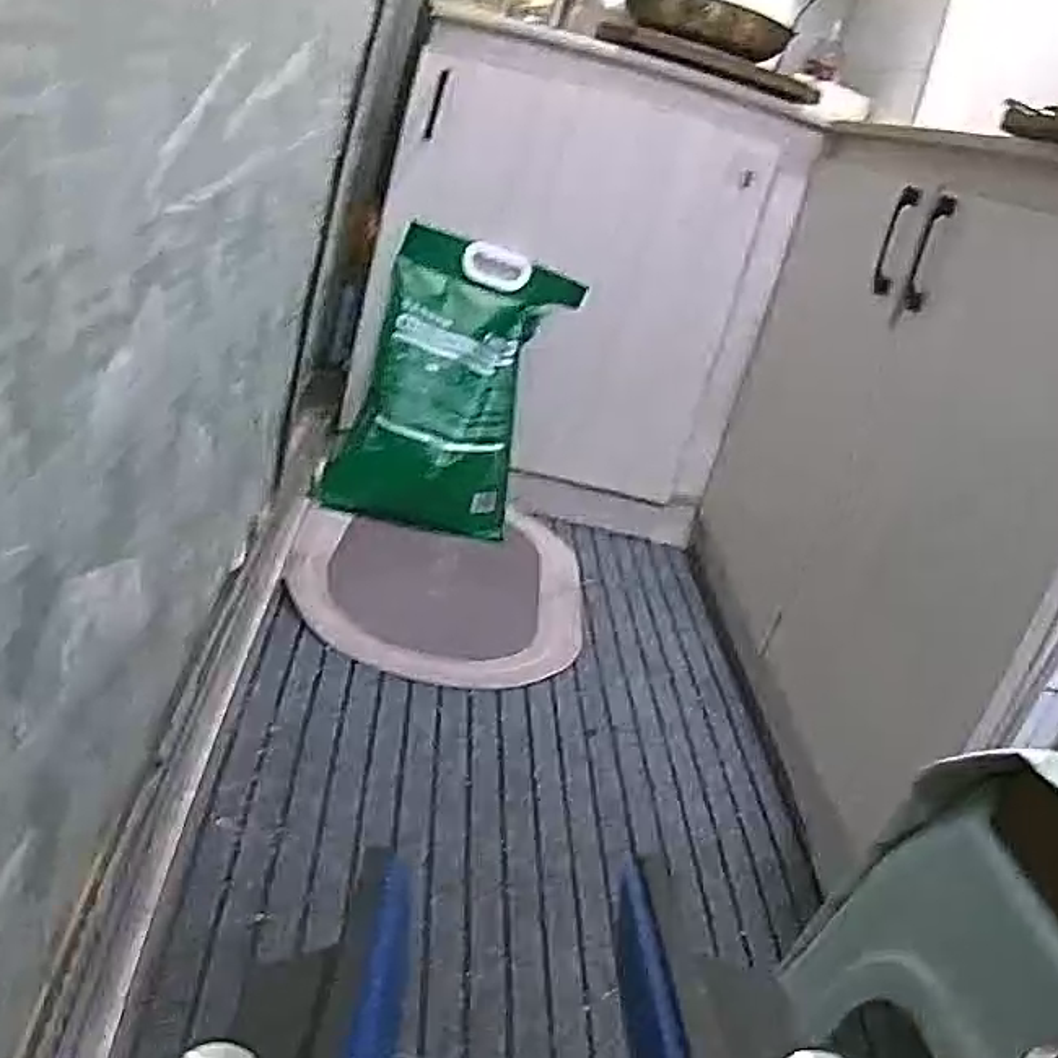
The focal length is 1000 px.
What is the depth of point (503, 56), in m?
1.235
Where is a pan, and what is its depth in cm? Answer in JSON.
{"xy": [679, 10], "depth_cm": 139.2}
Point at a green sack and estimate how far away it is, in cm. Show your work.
Position in the image: (425, 458)
Edges: (406, 523), (500, 247)
Size in the image = √((500 − 406)² + (523 − 247)²) = 292 px
Actual size ≈ 42.0 cm
Distance from the camera = focal length × actual size ÷ size in the image = 1000 × 42.0 ÷ 292 = 143.8 cm
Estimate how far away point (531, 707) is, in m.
1.107
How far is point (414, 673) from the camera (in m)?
1.102
